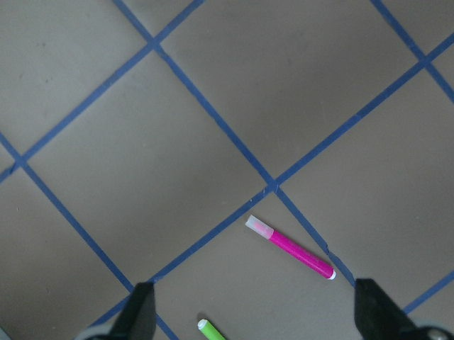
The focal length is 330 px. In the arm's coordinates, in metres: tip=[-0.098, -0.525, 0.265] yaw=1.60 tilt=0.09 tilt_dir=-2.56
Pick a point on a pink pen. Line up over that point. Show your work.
Pink pen: pixel (254, 223)
Going straight down, the gripper lands at: (248, 206)
Error right in the picture ≈ 0.006 m
Error up in the picture ≈ -0.021 m
Picture right, in the arm's axes = (cos(yaw), sin(yaw)) = (cos(1.60), sin(1.60)) = (-0.029, 1.000)
Picture up, in the arm's axes = (-sin(yaw), cos(yaw)) = (-1.000, -0.029)
Move = error right * picture right + error up * picture up = 0.006 * (-0.029, 1.000) + (-0.021) * (-1.000, -0.029) = (0.021, 0.007) m
New position = tip + move = (-0.098, -0.525) + (0.021, 0.007) = (-0.077, -0.518) m
Distance to move = sqrt(0.021^2 + 0.007^2) = 0.022 m
Lined up to begin with (within 0.02 m)? 0.022 >= 0.02, so no
